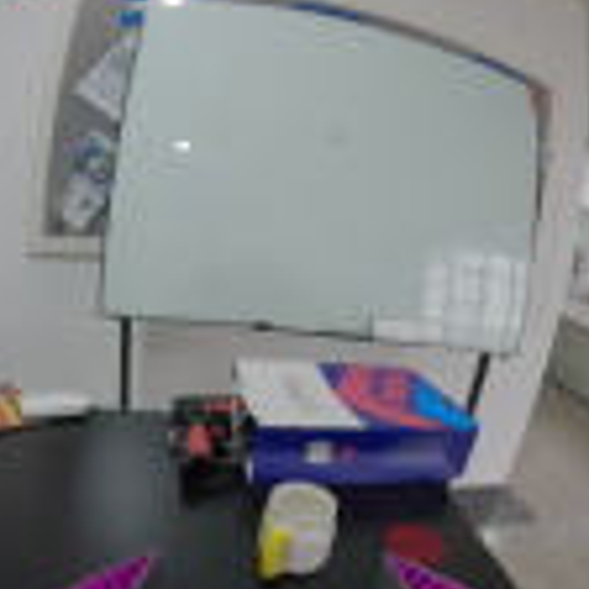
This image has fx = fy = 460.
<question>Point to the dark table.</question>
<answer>(x=55, y=512)</answer>
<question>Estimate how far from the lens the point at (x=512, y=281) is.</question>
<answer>The camera is separated from the point at (x=512, y=281) by 129.1 centimetres.</answer>
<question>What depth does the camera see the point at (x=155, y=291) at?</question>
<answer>The point at (x=155, y=291) sits 109.3 centimetres from the camera.</answer>
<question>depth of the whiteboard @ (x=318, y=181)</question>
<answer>The range from the camera to the whiteboard @ (x=318, y=181) is 114.9 centimetres.</answer>
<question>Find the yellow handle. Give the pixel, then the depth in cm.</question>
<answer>(x=270, y=554), 44.1 centimetres</answer>
